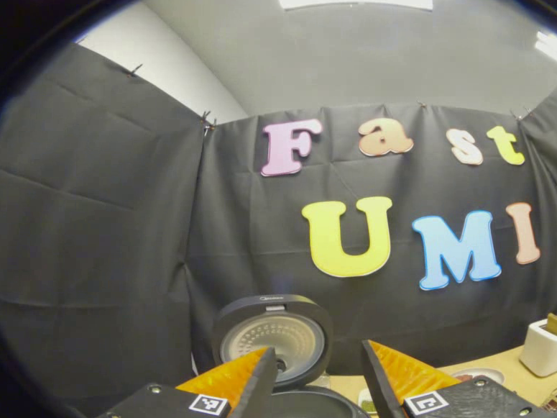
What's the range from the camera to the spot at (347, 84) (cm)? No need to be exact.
It's roughly 249 cm from the lens.
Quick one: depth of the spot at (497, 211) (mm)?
Estimated at 664 mm.
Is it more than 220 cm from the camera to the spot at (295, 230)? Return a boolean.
false
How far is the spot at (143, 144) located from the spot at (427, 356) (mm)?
It comes to 1578 mm.
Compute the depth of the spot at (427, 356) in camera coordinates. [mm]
554 mm from the camera.
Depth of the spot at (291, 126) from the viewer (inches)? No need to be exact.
47 in, roughly.
